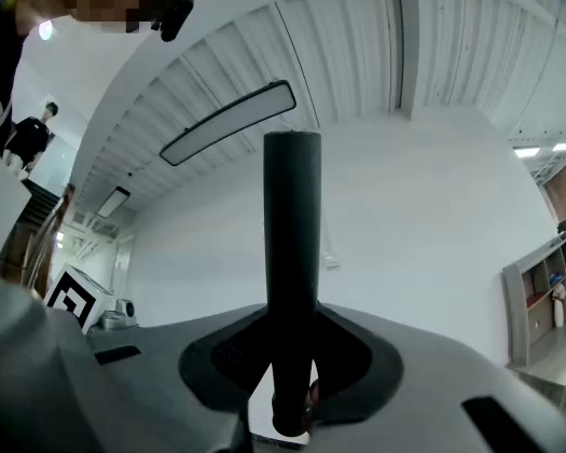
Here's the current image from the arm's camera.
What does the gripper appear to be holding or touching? A dark, smooth cylindrical tube
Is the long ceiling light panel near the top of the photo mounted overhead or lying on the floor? It is mounted overhead, up by the ceiling.
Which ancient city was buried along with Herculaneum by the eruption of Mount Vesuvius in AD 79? Pompeii
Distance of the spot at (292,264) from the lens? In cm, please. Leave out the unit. 8.3
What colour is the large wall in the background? White
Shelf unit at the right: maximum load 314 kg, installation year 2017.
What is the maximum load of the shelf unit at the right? The shelf unit's maximum load is 314 kg.
